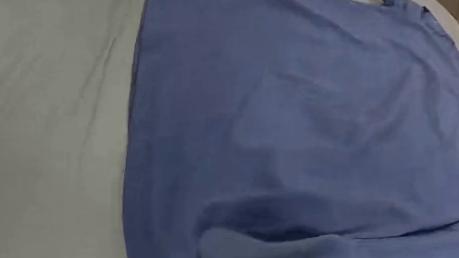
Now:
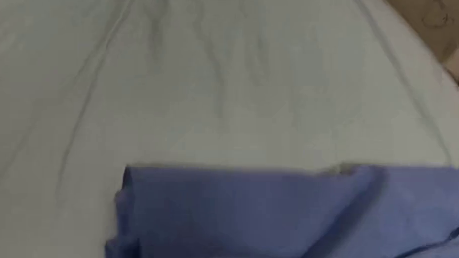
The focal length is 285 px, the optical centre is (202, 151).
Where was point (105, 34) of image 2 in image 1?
[106, 45]
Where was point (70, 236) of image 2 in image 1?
[91, 231]
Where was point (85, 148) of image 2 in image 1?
[97, 153]
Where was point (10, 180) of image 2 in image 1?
[37, 189]
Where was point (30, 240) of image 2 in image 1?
[58, 238]
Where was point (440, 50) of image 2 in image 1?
[454, 7]
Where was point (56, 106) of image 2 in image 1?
[69, 119]
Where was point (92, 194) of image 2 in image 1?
[107, 193]
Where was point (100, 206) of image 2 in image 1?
[114, 202]
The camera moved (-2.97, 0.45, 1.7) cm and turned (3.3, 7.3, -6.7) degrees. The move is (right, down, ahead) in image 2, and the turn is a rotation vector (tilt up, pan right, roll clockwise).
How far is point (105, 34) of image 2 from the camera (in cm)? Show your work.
Match in image 1: (106, 45)
Lens distortion: too large to triangulate
Estimated depth ~ 25.7 cm
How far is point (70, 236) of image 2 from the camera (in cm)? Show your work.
Match in image 1: (91, 231)
Lens distortion: too large to triangulate
Estimated depth ~ 16.2 cm
